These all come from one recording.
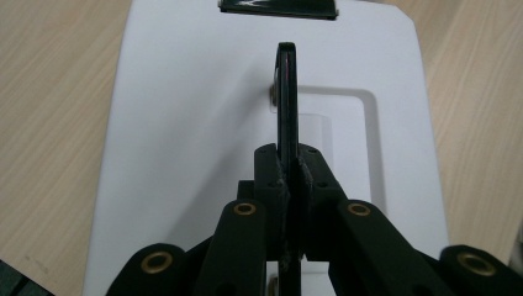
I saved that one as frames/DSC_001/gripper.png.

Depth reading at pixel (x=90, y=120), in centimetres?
21.6
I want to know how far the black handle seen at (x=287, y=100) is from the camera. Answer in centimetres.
9.0
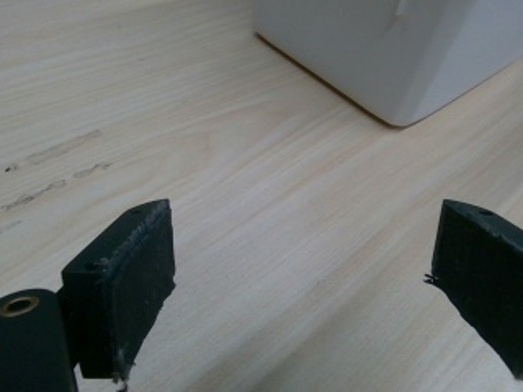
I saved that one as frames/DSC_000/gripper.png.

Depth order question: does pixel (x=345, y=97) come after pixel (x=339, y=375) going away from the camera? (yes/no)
yes
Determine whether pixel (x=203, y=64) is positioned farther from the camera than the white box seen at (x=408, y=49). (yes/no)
yes
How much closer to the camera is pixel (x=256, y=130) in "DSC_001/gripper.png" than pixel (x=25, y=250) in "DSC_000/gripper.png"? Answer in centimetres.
2.8
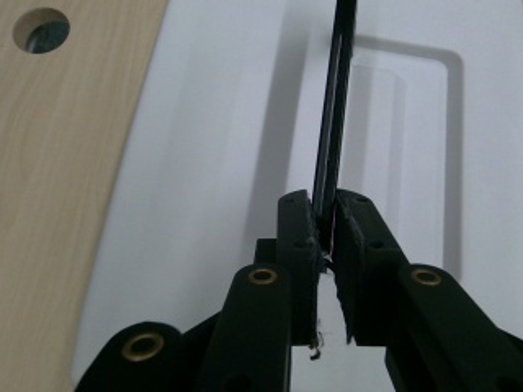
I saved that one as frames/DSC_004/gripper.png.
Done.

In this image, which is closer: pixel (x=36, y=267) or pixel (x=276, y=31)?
pixel (x=276, y=31)
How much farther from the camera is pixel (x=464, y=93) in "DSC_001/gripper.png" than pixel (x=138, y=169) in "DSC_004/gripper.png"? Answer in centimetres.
7.6
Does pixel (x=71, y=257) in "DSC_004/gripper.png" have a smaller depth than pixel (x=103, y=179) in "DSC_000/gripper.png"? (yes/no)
no
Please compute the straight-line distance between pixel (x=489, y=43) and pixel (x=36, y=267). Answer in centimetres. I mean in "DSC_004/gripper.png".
33.5
